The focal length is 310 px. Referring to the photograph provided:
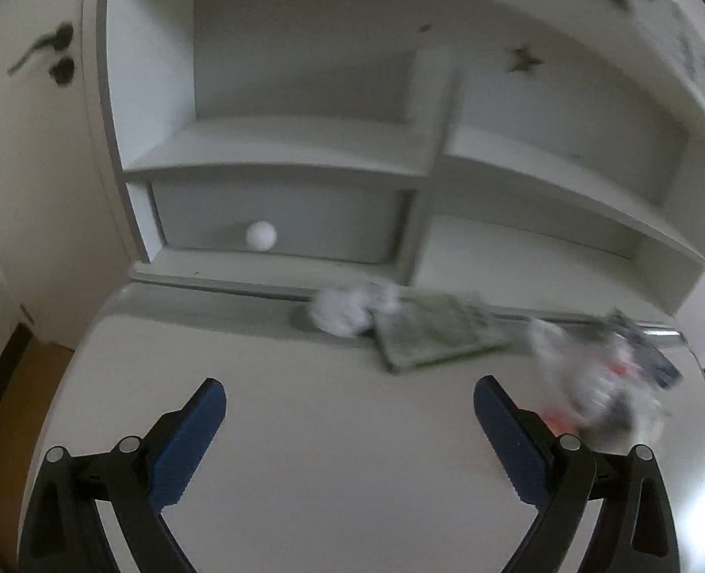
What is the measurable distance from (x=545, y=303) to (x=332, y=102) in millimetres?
324

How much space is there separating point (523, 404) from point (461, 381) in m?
0.057

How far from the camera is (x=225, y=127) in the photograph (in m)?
0.287

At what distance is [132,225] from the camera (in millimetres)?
247

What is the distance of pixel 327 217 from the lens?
0.253 meters

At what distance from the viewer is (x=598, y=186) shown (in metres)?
0.260

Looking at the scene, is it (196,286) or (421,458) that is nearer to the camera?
(421,458)

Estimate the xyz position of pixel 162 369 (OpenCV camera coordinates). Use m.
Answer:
(-0.142, 0.061, 0.192)

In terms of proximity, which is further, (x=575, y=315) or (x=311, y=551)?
(x=575, y=315)

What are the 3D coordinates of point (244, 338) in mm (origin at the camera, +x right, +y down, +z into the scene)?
(-82, 39, 222)

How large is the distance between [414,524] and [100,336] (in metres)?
0.284

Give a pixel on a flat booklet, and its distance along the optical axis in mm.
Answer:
(435, 334), 230 mm

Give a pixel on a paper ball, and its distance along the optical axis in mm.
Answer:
(345,309), 249 mm

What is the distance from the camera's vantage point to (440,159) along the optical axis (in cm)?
20.2

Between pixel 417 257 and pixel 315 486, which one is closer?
pixel 315 486

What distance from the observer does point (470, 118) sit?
298 millimetres

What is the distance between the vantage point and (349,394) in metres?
0.198

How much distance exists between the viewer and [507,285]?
30.0 centimetres

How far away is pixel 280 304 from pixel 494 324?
0.603ft

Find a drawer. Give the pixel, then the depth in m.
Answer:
(275, 225), 0.260 m

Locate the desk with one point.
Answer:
(325,469)
